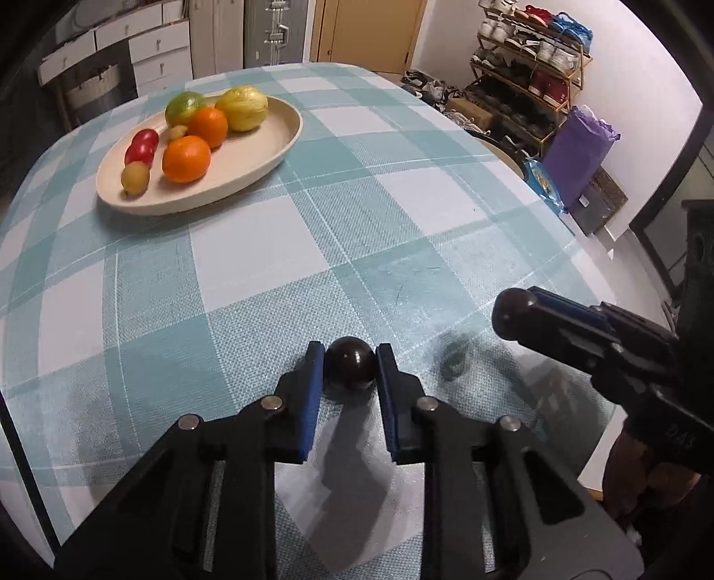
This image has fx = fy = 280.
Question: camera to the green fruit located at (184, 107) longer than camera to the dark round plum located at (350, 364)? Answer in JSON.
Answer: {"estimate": true}

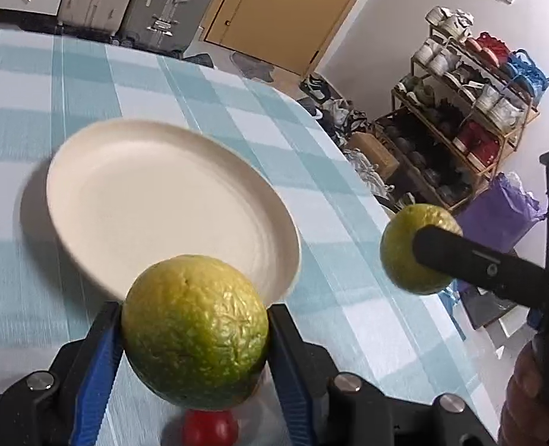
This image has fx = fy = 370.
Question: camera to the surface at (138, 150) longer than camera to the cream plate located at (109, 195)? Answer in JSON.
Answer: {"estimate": true}

